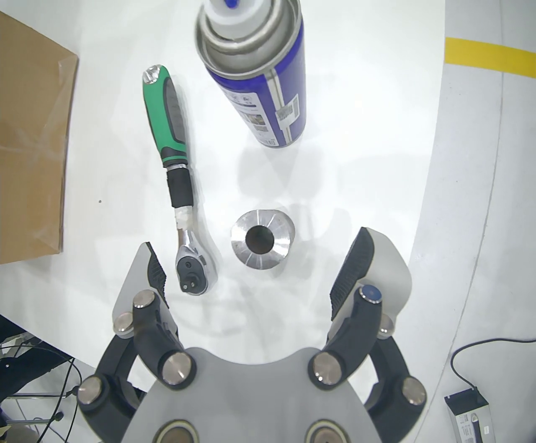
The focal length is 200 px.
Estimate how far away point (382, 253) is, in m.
0.086
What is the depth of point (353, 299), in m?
0.076
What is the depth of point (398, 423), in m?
0.056
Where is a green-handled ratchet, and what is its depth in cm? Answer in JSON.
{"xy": [194, 265], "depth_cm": 17.4}
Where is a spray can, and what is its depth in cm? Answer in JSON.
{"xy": [250, 43], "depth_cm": 6.6}
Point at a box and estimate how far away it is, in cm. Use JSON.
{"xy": [42, 168], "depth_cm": 20.4}
